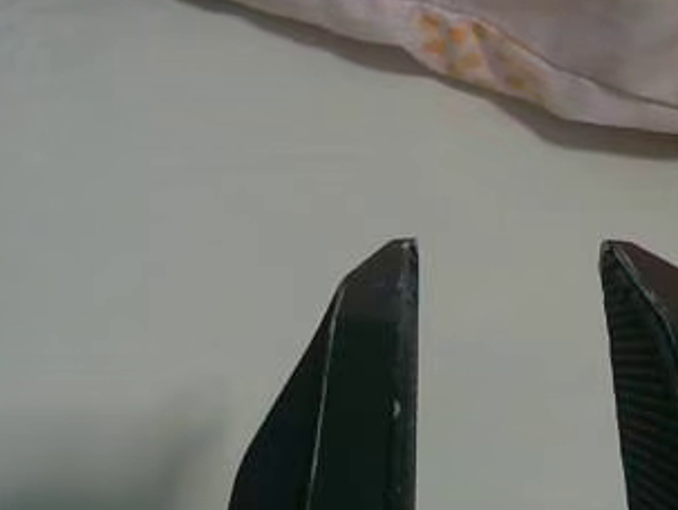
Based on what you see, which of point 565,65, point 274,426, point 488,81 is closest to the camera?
point 274,426

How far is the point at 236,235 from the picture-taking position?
12.74 inches

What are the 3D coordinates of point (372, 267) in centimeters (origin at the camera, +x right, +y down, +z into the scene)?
(0.4, 0.1, 10.0)

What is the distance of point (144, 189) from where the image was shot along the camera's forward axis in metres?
0.332

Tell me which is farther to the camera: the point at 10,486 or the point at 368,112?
the point at 368,112

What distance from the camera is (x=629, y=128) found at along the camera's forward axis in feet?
1.086

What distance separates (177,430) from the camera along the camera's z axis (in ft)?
0.992

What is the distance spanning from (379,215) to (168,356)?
8.5cm

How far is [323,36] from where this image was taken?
0.348 metres

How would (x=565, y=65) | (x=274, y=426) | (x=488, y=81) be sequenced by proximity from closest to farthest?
(x=274, y=426), (x=565, y=65), (x=488, y=81)

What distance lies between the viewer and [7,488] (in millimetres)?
299

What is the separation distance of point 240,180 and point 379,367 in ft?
0.828

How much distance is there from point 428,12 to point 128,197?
0.412 feet

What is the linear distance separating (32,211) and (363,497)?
28.3cm

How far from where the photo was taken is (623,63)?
11.12 inches

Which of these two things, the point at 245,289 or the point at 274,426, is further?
the point at 245,289

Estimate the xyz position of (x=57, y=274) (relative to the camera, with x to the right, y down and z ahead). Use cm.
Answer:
(-9.6, 0.6, 32.2)

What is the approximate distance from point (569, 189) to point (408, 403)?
257 millimetres

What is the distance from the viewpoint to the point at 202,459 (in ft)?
0.980

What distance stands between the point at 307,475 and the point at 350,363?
13 mm

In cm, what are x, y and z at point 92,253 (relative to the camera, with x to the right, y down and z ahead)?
(-8.5, -0.1, 32.4)

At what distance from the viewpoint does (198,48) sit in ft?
1.147
